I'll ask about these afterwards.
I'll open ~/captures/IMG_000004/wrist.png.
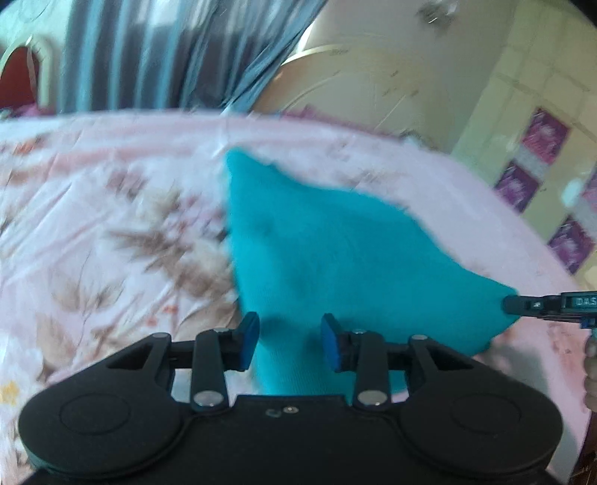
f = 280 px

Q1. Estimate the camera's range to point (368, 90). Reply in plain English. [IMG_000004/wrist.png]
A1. It's 1.599 meters away.

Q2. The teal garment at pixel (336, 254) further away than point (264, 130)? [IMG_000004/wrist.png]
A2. no

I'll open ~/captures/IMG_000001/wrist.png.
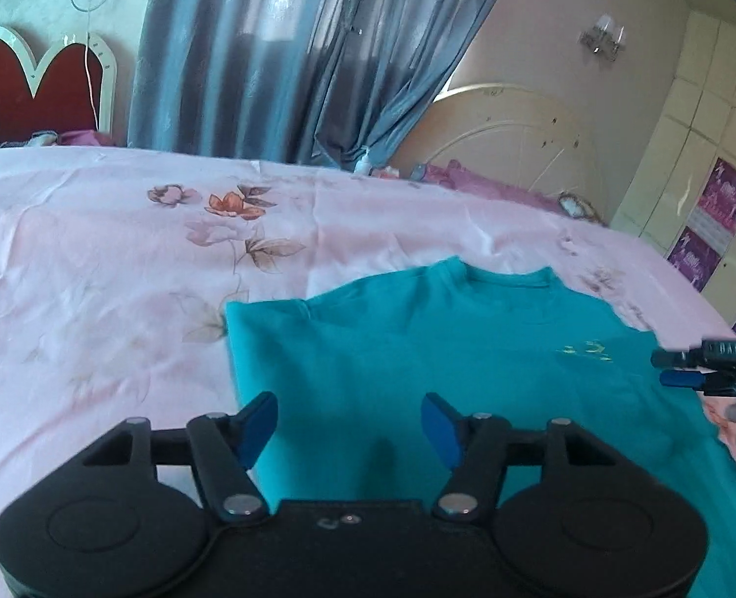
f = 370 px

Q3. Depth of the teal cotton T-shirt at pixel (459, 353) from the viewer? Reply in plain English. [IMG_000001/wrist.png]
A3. 0.258 meters from the camera.

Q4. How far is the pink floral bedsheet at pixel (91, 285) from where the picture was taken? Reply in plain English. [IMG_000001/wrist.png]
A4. About 0.191 meters from the camera.

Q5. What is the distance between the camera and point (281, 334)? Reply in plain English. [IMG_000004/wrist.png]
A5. 0.158 meters, roughly.

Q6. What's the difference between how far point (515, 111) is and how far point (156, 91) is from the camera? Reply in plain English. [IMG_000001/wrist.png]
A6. Around 0.560 meters, I think.

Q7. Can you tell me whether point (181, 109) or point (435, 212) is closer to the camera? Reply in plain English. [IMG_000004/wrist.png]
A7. Closer: point (435, 212)

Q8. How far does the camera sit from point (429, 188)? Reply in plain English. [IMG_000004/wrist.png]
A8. Its depth is about 0.548 meters.

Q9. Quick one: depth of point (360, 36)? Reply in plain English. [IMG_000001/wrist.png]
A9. Close to 1.184 meters.

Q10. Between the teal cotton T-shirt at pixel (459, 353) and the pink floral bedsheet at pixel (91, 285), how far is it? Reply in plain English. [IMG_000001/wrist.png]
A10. approx 0.263 meters

